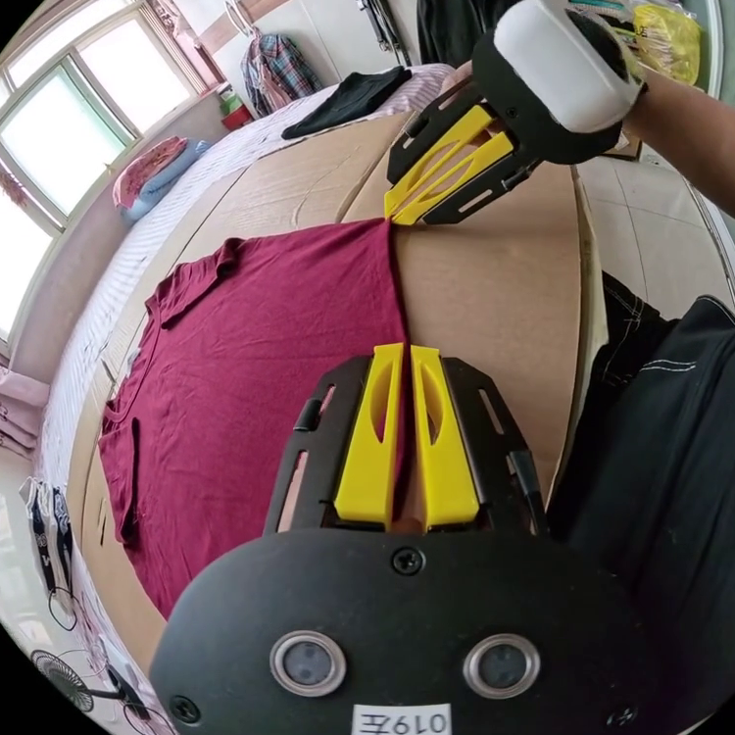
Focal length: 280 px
[INFO] spatial distance the point at (257, 360) to the point at (341, 181) (millimetres): 347
[INFO] the point at (171, 443) camera range (millimetres): 361
[INFO] spatial distance the point at (433, 326) to the point at (181, 157) (millimetres): 2680
[INFO] camera-nearest of the point at (443, 554) and the point at (341, 181): point at (443, 554)
[INFO] deeper of the point at (378, 324) and the point at (257, 360): point at (257, 360)
